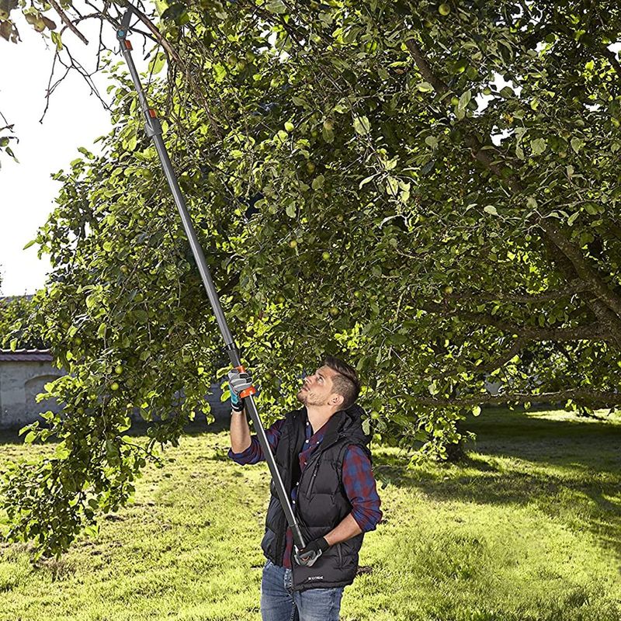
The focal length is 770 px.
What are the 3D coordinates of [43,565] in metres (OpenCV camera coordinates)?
(-3.17, 3.02, 9.09)

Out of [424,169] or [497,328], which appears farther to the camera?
[497,328]

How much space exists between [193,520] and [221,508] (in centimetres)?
82

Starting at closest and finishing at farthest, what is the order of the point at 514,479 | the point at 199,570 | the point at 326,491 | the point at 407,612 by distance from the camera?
the point at 326,491
the point at 407,612
the point at 199,570
the point at 514,479

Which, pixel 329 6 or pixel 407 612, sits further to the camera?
pixel 407 612

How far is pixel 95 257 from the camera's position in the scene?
13.6 ft

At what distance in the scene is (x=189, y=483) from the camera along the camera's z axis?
13.6m

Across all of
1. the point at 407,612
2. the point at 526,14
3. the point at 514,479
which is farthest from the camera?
the point at 514,479

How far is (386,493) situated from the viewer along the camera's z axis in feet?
44.0

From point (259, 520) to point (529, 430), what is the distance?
13434 mm

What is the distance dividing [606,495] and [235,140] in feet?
37.1

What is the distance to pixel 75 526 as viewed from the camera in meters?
4.24

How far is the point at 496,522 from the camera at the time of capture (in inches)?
430

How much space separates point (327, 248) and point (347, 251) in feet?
0.46

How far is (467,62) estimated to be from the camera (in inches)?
116

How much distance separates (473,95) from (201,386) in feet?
7.46

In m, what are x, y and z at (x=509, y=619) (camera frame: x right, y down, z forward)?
(1.87, 2.90, 7.21)

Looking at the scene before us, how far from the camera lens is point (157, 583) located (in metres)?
8.43

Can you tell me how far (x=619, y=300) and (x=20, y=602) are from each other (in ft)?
21.5

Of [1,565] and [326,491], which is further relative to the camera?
[1,565]

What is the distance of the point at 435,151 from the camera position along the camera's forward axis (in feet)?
11.8

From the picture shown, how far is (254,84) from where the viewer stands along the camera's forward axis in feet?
14.6

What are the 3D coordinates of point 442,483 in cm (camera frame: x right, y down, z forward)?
(241, 315, 1395)
